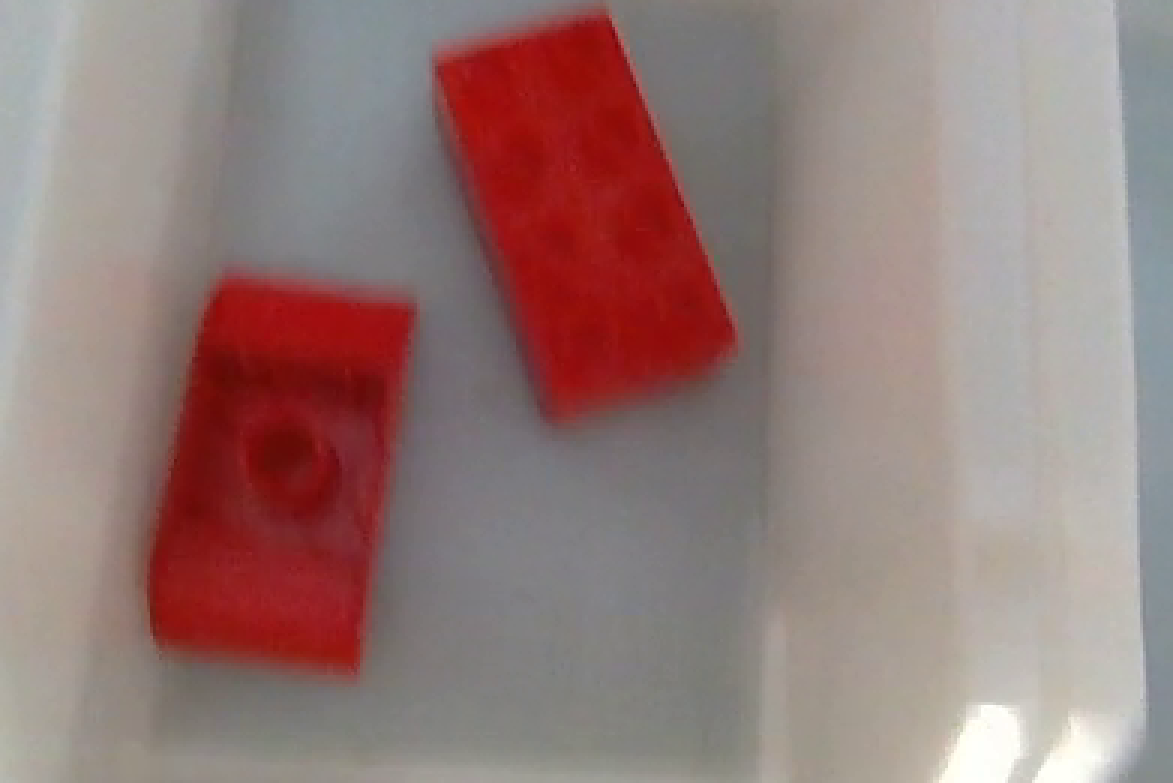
wondering how long the red two-by-four brick at pixel (595,250) is
Answer in cm.

6.4 cm

How much jaw opening does the red two-by-four brick at pixel (595,250) require in cm?

3.3 cm

please estimate depth for the red two-by-four brick at pixel (595,250)
Answer in cm.

18.9 cm

